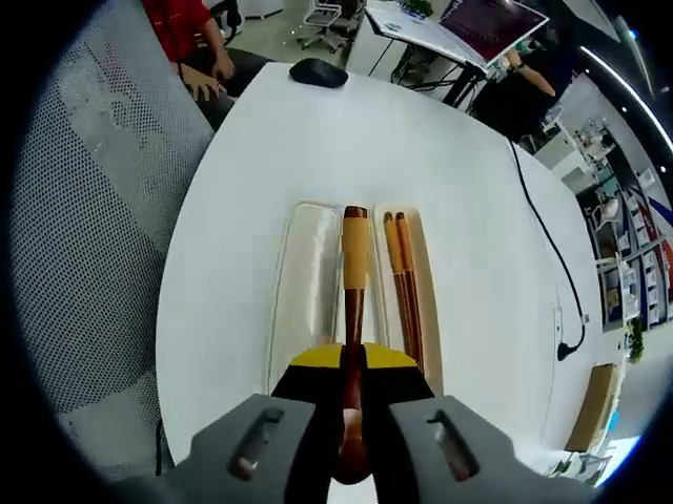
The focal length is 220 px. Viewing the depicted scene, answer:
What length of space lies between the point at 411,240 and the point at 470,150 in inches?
10.45

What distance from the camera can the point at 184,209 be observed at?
0.179 m

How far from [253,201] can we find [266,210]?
18mm

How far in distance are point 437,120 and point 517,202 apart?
22.0cm

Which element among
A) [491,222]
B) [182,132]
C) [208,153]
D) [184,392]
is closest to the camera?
[184,392]

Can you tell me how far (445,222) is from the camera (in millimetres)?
254

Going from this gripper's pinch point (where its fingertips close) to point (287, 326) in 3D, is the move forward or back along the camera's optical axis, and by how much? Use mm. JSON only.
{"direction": "forward", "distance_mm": 43}

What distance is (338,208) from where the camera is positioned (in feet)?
0.725

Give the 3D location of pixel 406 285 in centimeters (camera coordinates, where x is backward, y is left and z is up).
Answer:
(-20.1, -5.4, -3.7)

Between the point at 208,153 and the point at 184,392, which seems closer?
the point at 184,392

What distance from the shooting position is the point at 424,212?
249 mm

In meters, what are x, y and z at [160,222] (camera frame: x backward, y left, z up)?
(-0.169, 0.196, 0.025)

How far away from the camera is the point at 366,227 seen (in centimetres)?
14.7

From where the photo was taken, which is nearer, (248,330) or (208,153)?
(248,330)

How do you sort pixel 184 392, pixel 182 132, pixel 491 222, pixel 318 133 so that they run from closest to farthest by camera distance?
pixel 184 392 < pixel 182 132 < pixel 318 133 < pixel 491 222

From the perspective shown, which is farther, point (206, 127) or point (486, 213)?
point (486, 213)

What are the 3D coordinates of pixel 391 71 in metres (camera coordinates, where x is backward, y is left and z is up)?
(-1.489, -0.383, 1.534)

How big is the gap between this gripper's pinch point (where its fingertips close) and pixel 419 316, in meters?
0.084

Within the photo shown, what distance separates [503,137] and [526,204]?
0.229m

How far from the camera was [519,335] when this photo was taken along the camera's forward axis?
22.7cm

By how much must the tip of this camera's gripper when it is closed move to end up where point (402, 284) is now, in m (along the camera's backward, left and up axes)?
(-0.072, -0.039, 0.020)

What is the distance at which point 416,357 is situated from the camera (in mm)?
178

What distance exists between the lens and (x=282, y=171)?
0.727ft

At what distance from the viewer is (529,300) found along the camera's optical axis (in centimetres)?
25.4

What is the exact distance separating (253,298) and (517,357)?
340 mm

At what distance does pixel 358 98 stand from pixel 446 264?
0.290 meters

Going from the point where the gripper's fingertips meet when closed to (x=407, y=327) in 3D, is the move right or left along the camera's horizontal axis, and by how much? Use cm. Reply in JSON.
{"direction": "right", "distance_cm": 4.2}
